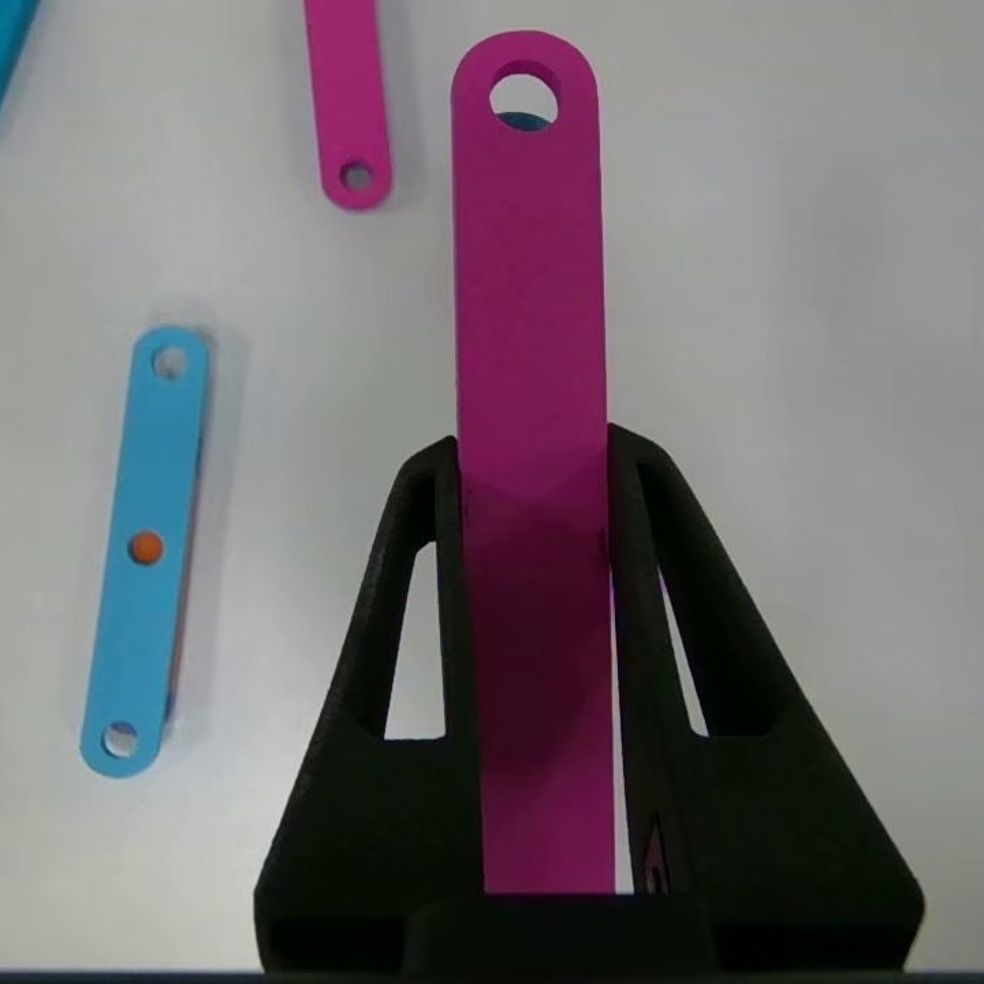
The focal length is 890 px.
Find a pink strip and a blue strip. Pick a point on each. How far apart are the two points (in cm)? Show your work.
Pink strip: pixel (529, 275), depth ≈ 12.6 cm
Blue strip: pixel (145, 548), depth ≈ 24.0 cm
Offset in the image plane ≈ 10.5 cm
Depth offset = 24.0 - 12.6 = 11.4 cm
Straight-line distance = sqrt(offset in the image plane^2 + depth offset^2) = sqrt(10.5^2 + 11.4^2) = 15.5 cm
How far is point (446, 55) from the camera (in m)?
0.26
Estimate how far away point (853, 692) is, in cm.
26.1
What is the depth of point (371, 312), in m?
0.26
